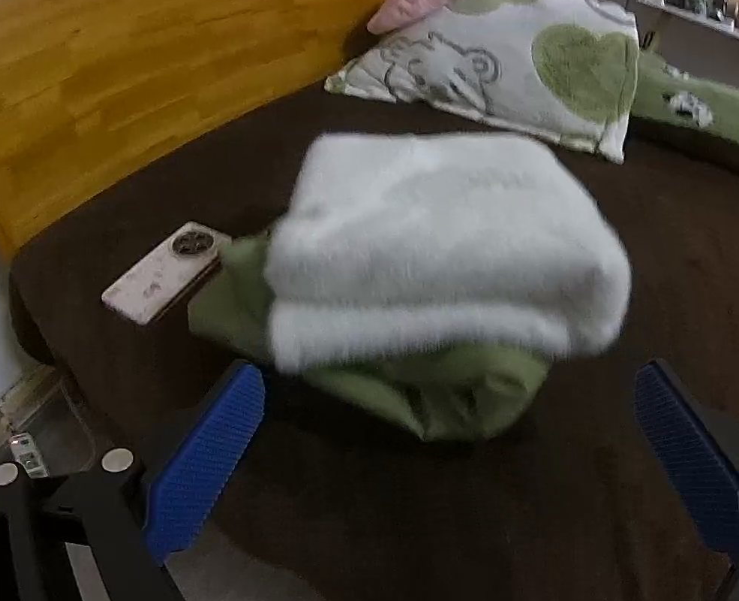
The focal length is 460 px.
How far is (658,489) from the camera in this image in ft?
1.030

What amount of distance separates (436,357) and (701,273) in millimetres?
485

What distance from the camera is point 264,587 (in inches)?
10.89

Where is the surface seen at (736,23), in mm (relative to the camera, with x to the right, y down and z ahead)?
(1672, -1244, 1327)

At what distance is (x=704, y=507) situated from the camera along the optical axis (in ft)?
0.229

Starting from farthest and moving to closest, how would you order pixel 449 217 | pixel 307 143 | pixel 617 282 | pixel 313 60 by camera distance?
1. pixel 313 60
2. pixel 307 143
3. pixel 449 217
4. pixel 617 282

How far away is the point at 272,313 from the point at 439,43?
2.628ft

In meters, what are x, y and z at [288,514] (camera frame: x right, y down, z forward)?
(-0.065, 0.162, 0.318)

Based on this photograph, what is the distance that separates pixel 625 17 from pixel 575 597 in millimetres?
1062

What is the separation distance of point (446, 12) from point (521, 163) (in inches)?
26.92

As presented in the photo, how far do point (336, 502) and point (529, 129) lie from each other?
0.768 meters

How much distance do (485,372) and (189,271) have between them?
36.2cm

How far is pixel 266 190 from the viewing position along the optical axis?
63.0 cm

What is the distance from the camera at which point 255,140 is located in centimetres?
74.0

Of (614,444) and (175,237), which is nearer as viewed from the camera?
(614,444)

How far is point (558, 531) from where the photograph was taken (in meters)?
0.301

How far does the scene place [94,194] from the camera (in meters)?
0.616

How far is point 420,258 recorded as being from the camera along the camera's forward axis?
27.4cm

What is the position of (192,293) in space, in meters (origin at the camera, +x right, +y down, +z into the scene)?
(-0.192, -0.003, 0.473)

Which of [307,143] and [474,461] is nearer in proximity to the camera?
[474,461]

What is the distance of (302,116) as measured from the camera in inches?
32.44

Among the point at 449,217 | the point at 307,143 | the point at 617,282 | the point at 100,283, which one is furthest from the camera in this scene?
the point at 307,143

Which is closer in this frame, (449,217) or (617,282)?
(617,282)
